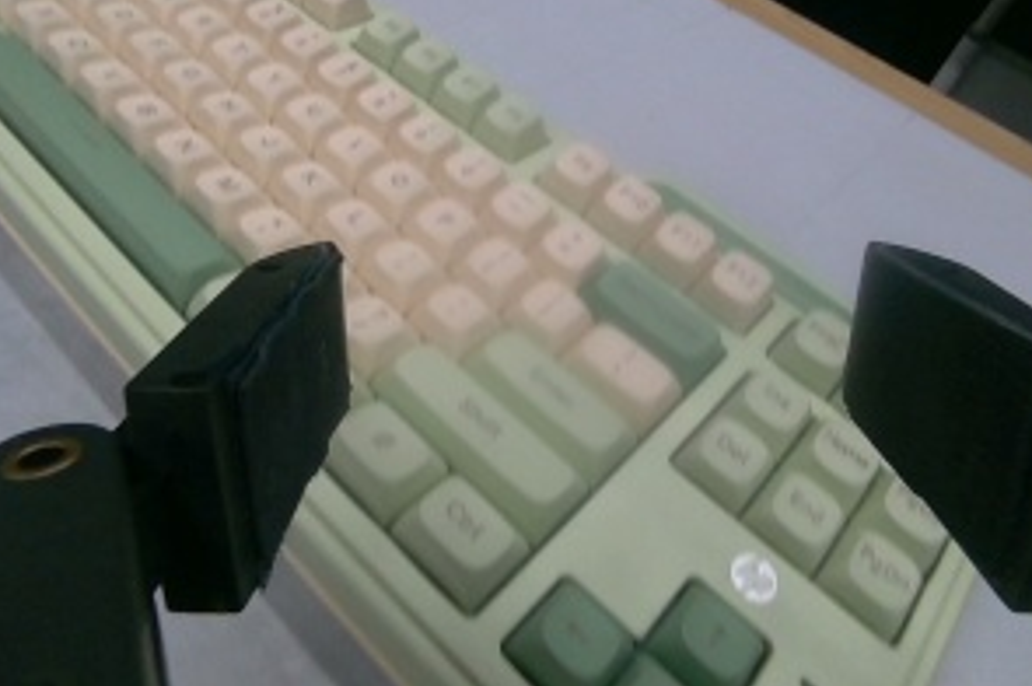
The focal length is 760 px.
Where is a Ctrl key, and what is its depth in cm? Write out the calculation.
Location: (460, 540)
Opposite edges: (419, 500), (498, 579)
Apparent span = √((498 - 419)² + (579 - 500)²) = 112 px
Physical span ≈ 2.1 cm
Distance = focal length × physical span / apparent span = 760 × 2.1 / 112 = 14.2 cm
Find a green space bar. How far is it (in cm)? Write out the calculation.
Location: (176, 250)
Opposite edges: (65, 184), (112, 137)
Apparent span = √((112 - 65)² + (184 - 137)²) = 66 px
Physical span ≈ 1.6 cm
Distance = focal length × physical span / apparent span = 760 × 1.6 / 66 = 18.4 cm
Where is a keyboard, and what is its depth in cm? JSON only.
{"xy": [606, 512], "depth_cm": 16.2}
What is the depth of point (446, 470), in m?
0.158
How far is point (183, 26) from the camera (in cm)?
24.0
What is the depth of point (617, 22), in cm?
39.2
